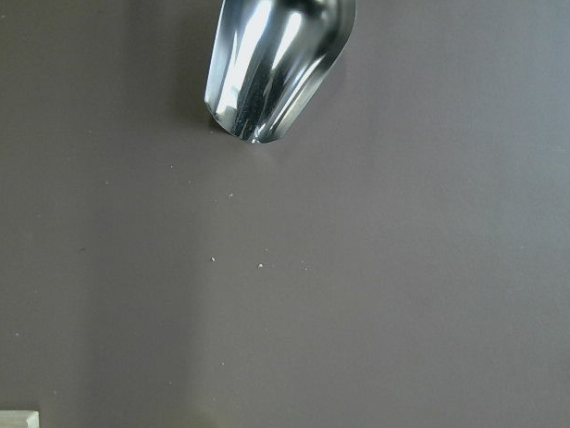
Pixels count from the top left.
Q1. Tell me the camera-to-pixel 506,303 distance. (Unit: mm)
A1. about 361 mm

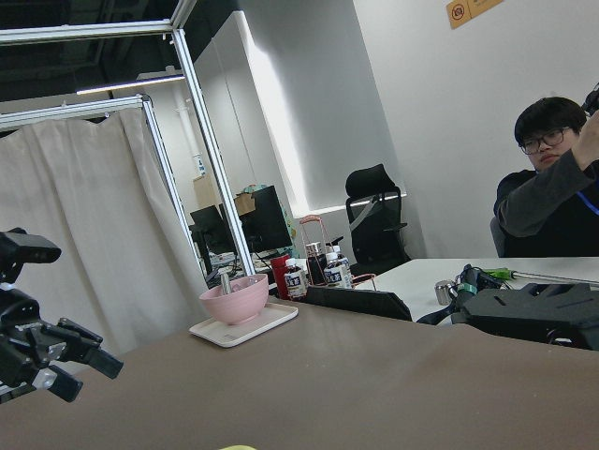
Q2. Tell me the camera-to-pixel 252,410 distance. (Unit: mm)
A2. about 666 mm

